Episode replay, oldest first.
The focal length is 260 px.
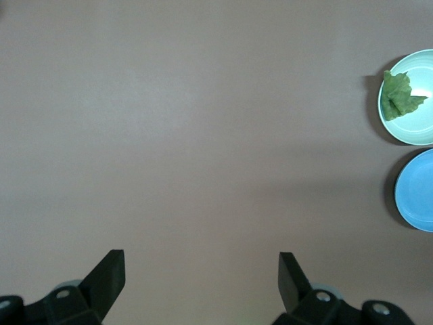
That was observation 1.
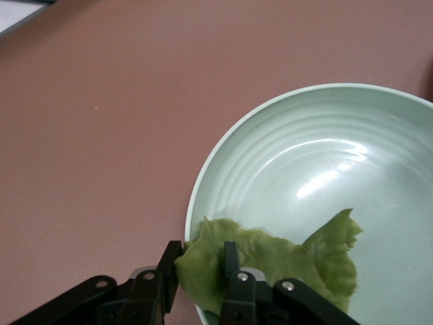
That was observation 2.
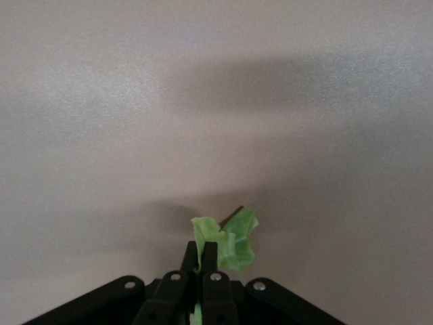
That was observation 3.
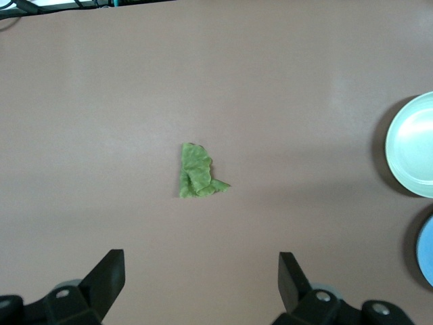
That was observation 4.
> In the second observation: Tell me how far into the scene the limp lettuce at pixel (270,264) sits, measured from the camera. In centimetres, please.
Close to 15.3 cm.
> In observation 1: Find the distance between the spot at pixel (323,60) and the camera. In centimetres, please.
About 57.2 cm.
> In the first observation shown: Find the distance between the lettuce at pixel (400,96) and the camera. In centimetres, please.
It's 55.7 cm away.
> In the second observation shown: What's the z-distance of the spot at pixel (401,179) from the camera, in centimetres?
The camera is 17.4 cm from the spot at pixel (401,179).
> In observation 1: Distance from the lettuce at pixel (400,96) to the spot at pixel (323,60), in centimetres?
approx 18.2 cm
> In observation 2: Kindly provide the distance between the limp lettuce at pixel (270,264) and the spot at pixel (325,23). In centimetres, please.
20.0 cm
